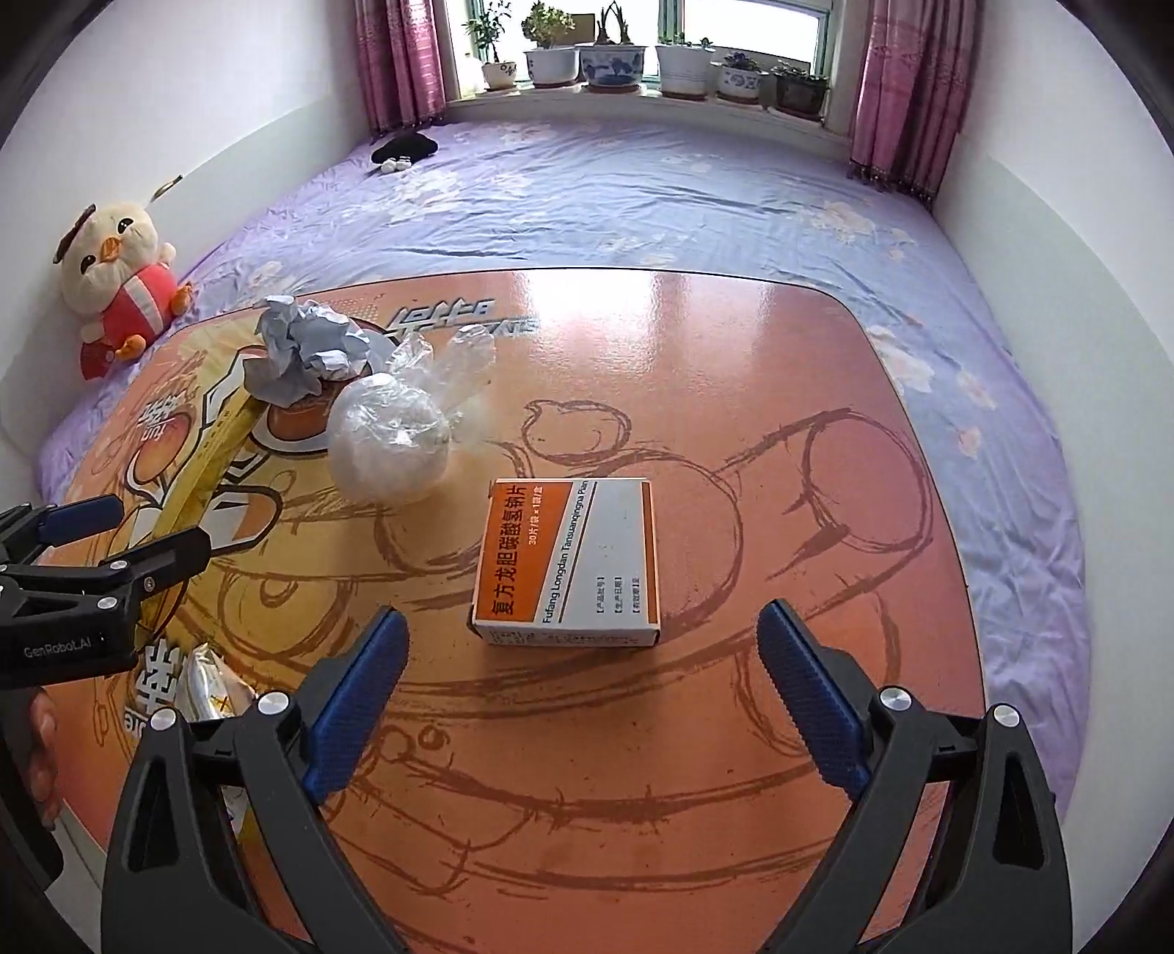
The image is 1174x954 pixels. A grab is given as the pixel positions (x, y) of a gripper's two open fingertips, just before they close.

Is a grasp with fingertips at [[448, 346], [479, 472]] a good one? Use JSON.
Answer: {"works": false, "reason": "slips"}

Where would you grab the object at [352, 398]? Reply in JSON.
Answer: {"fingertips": [[324, 517], [478, 422]]}

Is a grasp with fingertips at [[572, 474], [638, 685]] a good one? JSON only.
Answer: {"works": true}

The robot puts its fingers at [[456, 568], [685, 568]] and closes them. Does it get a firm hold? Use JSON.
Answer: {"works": true}

